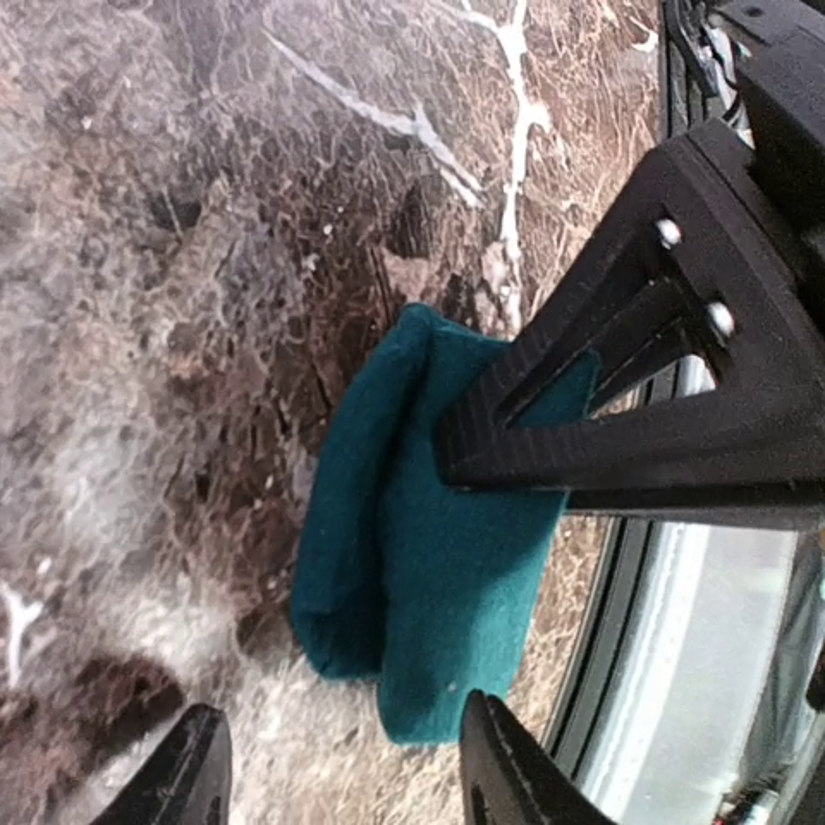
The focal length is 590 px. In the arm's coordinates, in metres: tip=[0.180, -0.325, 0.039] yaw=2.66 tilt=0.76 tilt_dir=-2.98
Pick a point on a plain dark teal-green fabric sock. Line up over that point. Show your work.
Plain dark teal-green fabric sock: pixel (418, 576)
Where the gripper would land: (264, 672)
Gap right in the picture ~ 0.022 m
Gap up in the picture ~ 0.021 m
Picture right, in the arm's axes = (cos(yaw), sin(yaw)) = (cos(2.66), sin(2.66)) = (-0.886, 0.463)
Picture up, in the arm's axes = (-sin(yaw), cos(yaw)) = (-0.463, -0.886)
Move = gap right * picture right + gap up * picture up = 0.022 * (-0.886, 0.463) + 0.021 * (-0.463, -0.886) = (-0.029, -0.008) m
Target = tip + move = (0.180, -0.325) + (-0.029, -0.008) = (0.151, -0.333) m
Distance to move = sqrt((-0.029)**2 + (-0.008)**2) = 0.030 m
Lined up to begin with (within 0.02 m)? 0.030 >= 0.02, so no
